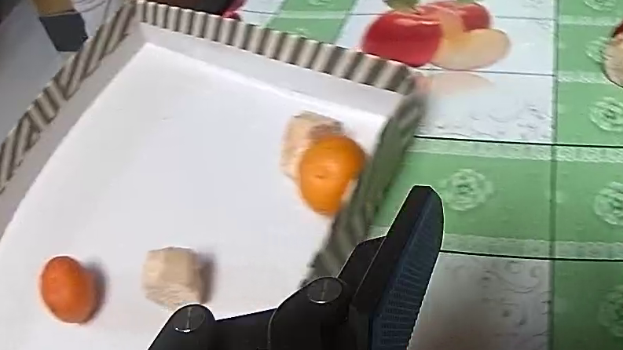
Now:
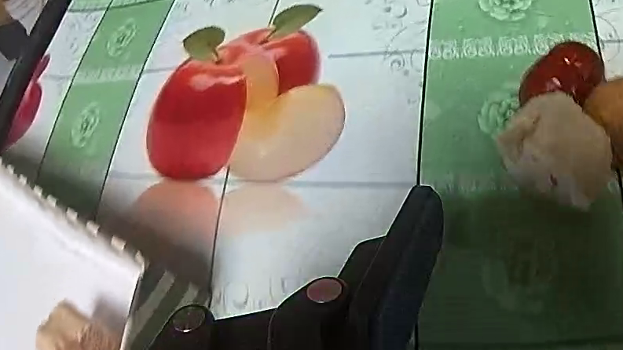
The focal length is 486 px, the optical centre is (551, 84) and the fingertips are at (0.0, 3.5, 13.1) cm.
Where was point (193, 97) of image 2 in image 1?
[400, 29]
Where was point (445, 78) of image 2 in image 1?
[567, 32]
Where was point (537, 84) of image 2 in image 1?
[621, 30]
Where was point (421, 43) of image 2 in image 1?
[551, 16]
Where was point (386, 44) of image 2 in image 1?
[531, 14]
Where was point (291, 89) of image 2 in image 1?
[474, 30]
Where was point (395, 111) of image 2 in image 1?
[539, 44]
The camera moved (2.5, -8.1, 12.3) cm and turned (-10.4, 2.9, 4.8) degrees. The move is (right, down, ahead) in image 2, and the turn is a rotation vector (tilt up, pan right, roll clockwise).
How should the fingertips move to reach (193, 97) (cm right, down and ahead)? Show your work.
In image 1: (400, 29)
Lens distortion: too large to triangulate
Estimated depth ≈ 14.9 cm
Right of the camera ≈ -13.7 cm
Down from the camera ≈ 0.5 cm
Offset = (right, down, depth) - fingertips = (-13.7, 0.5, 14.9) - (0.0, 3.5, 13.1) = (-13.7, -3.0, 1.8) cm
Would closing now pinch that exact spot? no
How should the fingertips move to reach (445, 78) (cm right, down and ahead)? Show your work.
In image 1: (567, 32)
Lens distortion: small
Corrected for the turn = (567, 32) rotated by (10.4, -2.9, -4.8) degrees = (534, -60)
Parallax in y = -60 - 78 = -138 px
Pixels from centre = -60 - 84 = -144 px
Depth = (focal length · move down - pixels from centre · move ahead) / parallax = (486 · (-8.1) - (-144) · 12.3) / (-138) = (-3936.6 - (-1771.2)) / (-138) = -2165.4 / (-138) = 15.7 cm
Right of the camera = (x - centre x) · depth / focal length = (445 - 551) · 15.7 / 486 = -3.4 cm
Down from the camera = (y - centre y) · depth / focal length = (78 - 84) · 15.7 / 486 = -0.2 cm
Offset = (right, down, depth) - fingertips = (-3.4, -0.2, 15.7) - (0.0, 3.5, 13.1) = (-3.4, -3.7, 2.6) cm
Would closing now pinch that exact spot? no
